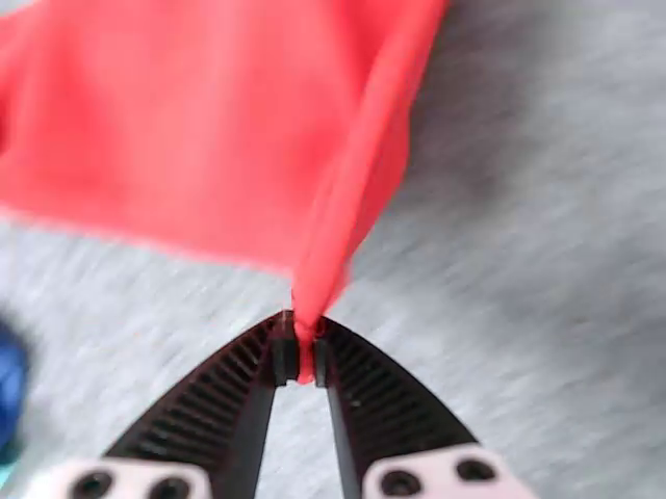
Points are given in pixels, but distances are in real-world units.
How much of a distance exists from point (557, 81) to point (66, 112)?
167 mm

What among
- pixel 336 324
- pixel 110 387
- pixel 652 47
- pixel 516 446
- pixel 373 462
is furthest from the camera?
pixel 110 387

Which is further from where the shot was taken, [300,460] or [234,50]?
[300,460]

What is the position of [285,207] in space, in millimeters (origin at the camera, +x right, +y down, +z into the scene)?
(-12, -12, 157)

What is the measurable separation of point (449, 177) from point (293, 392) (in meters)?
0.098

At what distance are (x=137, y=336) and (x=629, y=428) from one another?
7.18 inches

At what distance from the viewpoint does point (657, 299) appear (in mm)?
154

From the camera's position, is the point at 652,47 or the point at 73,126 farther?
the point at 73,126

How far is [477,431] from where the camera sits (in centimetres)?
17.1

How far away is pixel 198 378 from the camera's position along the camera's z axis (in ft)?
0.325

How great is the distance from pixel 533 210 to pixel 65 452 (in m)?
0.213

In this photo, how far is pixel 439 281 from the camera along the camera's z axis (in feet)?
0.544

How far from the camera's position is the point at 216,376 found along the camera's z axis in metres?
0.100

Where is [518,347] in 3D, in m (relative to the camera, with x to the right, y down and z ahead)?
(0.068, 0.036, 0.164)

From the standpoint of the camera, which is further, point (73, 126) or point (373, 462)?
point (73, 126)

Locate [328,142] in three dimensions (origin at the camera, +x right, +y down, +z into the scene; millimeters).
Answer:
(2, -32, 151)

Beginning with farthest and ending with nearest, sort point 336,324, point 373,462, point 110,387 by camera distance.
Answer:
point 110,387
point 336,324
point 373,462

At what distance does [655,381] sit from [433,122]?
11.3 cm

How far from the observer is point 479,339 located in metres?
0.166

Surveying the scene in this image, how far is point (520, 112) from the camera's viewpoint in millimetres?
154

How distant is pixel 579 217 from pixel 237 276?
120 millimetres

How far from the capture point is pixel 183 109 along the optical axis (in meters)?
0.159

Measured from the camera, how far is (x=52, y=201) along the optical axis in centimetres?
17.5
